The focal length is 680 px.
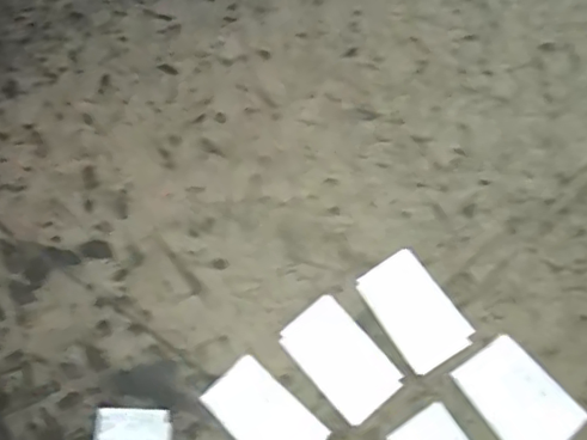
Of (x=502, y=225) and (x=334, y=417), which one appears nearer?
(x=334, y=417)

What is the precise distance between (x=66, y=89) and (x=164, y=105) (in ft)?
0.310

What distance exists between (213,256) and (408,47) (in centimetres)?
29.5

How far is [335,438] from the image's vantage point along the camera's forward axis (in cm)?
53.6

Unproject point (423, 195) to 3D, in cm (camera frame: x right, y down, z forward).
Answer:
(11.8, -2.2, 62.7)

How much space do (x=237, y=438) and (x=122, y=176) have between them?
24.9 centimetres

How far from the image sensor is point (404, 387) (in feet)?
1.826

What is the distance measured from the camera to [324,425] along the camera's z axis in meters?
0.540

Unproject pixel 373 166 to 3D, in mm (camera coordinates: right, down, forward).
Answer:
(73, -49, 632)

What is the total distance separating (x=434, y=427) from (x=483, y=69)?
35.0 centimetres

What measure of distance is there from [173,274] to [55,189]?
132mm

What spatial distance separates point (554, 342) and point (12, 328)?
0.448 meters

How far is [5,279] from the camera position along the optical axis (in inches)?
22.08

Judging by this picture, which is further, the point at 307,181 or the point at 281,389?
the point at 307,181

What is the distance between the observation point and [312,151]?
63.2cm

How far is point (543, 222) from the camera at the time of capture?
0.627m

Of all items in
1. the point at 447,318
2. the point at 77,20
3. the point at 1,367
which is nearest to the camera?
the point at 1,367

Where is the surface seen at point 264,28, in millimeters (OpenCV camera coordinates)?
(-29, -192, 682)

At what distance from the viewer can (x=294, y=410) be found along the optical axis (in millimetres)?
543

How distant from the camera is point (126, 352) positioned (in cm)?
54.6

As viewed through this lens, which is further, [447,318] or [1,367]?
[447,318]

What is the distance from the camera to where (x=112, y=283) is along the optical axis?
0.569 meters

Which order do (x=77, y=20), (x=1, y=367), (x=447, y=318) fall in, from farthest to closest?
(x=77, y=20), (x=447, y=318), (x=1, y=367)
